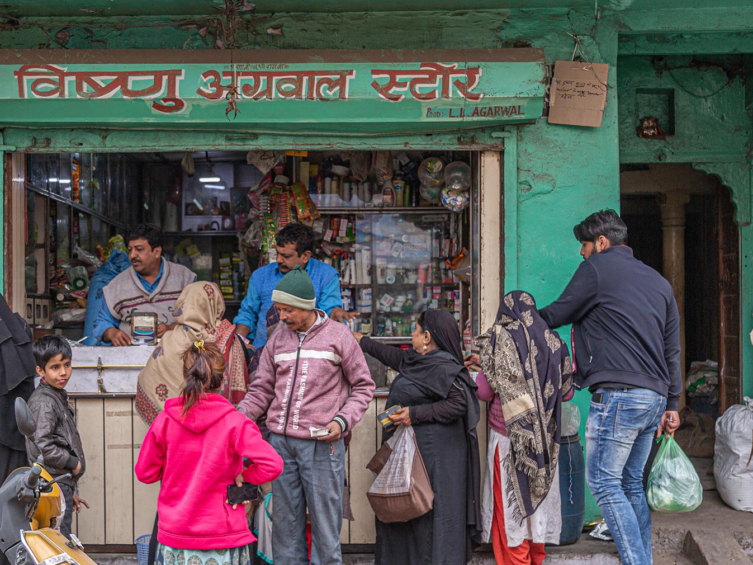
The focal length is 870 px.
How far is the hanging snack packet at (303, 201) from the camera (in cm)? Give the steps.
Opposite edges: (291, 186), (312, 223)
Actual span ≈ 35.7 cm
Span in the image = sqrt((312 - 291)^2 + (223 - 186)^2) = 43 px
Distance from the camera = focal length * actual span / span in the image = 870 * 35.7 / 43 = 722.3 cm
